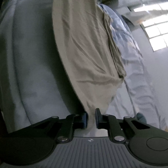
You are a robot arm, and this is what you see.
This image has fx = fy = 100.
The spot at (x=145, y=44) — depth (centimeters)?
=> 115.7 centimeters.
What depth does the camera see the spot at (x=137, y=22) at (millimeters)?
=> 1085 millimeters.
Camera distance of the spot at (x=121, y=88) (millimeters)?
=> 473 millimeters.
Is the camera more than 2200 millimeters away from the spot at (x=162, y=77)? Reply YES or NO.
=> NO.
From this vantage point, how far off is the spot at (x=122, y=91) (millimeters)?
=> 468 millimeters.
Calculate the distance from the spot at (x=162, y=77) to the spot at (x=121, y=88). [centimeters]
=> 115.2 centimeters.
